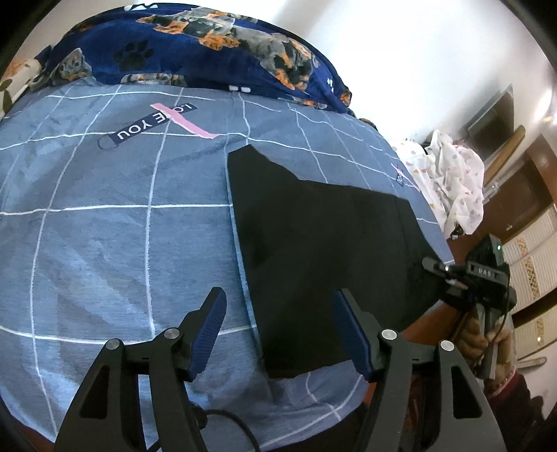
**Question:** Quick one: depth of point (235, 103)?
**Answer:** Approximately 13.2 inches.

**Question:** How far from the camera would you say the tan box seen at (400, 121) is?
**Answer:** I can't see the tan box here.

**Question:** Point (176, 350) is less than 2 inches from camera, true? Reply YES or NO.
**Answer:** NO.

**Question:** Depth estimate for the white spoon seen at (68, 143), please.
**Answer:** I can't find the white spoon in this picture.

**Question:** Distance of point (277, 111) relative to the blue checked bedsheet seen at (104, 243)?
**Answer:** Approximately 15.1 inches.

